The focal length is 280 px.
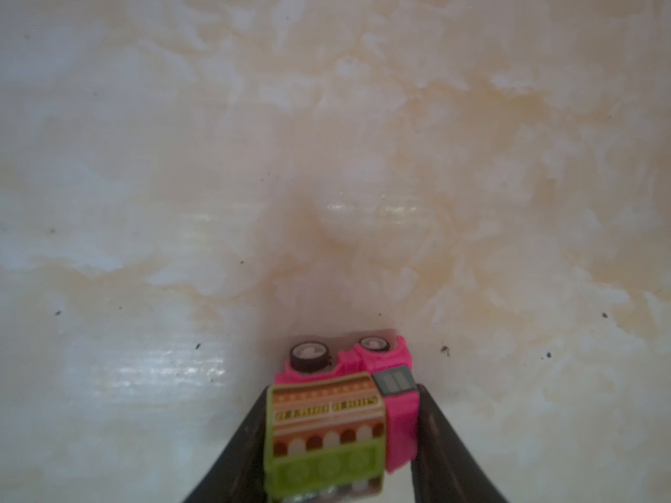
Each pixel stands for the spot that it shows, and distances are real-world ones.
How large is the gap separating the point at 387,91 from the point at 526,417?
5.41 inches

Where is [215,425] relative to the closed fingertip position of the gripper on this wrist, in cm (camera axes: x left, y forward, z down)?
(4.4, 0.7, 1.1)

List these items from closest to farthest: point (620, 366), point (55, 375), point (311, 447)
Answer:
1. point (311, 447)
2. point (55, 375)
3. point (620, 366)

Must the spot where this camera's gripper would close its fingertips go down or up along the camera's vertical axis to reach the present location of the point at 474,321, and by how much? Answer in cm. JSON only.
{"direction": "up", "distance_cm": 2.1}

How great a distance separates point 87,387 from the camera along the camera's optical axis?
0.313 ft

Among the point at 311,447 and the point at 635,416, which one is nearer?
the point at 311,447

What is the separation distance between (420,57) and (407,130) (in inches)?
0.88

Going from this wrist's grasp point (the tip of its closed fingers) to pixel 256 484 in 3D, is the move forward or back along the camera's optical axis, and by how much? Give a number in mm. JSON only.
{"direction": "back", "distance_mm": 23}

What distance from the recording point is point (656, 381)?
0.129 m

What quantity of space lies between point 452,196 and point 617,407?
0.125m

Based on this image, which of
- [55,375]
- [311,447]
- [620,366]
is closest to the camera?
[311,447]

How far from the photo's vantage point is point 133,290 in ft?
0.302

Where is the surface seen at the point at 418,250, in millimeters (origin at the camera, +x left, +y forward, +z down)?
(-31, 102, -1)

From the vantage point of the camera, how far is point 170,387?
0.099 m

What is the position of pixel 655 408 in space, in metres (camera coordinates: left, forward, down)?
(-0.151, 0.132, 0.069)

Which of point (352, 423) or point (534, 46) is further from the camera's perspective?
point (534, 46)

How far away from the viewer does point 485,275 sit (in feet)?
0.353

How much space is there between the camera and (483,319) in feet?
0.364

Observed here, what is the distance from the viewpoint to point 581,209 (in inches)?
4.27

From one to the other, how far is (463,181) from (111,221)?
117 mm

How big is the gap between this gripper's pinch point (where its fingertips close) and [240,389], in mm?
35

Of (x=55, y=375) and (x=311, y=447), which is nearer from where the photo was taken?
(x=311, y=447)

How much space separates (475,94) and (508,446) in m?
0.136

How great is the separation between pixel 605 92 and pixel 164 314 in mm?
175

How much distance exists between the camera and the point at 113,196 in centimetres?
8.6

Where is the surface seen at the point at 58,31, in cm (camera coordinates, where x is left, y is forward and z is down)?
(7.6, 7.7, -5.7)

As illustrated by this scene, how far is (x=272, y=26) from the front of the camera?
8.3cm
